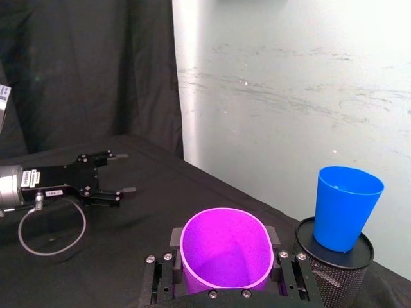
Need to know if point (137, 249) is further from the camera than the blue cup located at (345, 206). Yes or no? yes
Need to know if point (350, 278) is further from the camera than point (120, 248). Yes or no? no
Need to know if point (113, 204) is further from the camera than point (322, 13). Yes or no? no
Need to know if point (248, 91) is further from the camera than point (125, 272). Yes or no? yes
